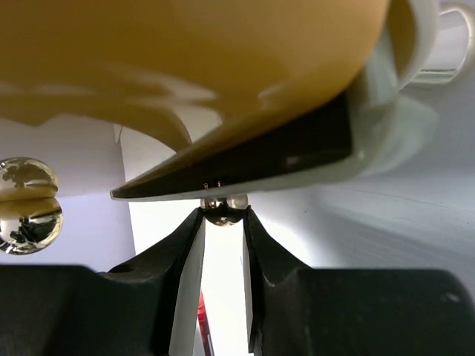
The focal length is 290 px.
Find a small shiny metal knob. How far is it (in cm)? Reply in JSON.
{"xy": [226, 211], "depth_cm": 13.4}
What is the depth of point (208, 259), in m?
0.33
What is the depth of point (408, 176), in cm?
11.9
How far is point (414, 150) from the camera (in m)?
0.12
